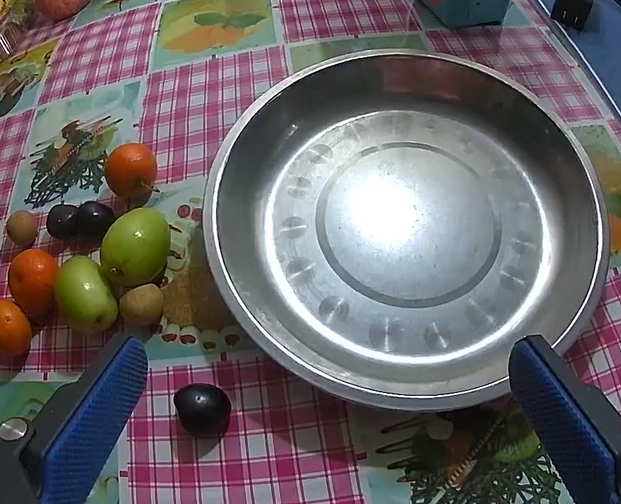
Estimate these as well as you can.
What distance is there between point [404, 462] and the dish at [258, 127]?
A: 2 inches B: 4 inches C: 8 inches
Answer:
C
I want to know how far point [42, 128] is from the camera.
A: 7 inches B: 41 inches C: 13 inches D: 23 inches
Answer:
C
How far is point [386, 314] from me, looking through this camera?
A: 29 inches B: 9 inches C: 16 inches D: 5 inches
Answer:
B
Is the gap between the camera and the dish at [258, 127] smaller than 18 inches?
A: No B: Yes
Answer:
B
